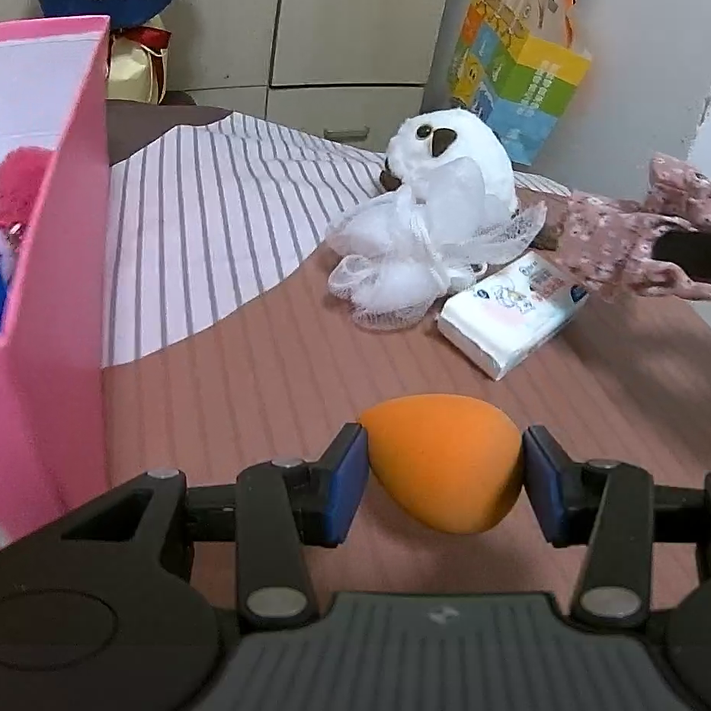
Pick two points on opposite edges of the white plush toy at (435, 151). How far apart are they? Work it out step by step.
Physical span ≈ 7.6 cm
Edges: (389, 143), (512, 165)
Span in pixels = √((512 − 389)² + (165 − 143)²) = 125 px
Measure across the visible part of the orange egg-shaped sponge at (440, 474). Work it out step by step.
Physical span ≈ 3.6 cm
Edges: (440, 394), (440, 530)
Span in pixels = 530 − 394 = 136 px
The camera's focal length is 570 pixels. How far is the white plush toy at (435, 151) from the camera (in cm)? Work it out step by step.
Distance = focal length × physical span ÷ span in pixels = 570 × 7.6 ÷ 125 = 34.7 cm
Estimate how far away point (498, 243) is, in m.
0.28
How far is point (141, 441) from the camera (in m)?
0.18
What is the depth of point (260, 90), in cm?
94.7
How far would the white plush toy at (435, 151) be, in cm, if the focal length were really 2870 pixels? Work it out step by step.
Distance = focal length × physical span ÷ span in pixels = 2870 × 7.6 ÷ 125 = 174.5 cm
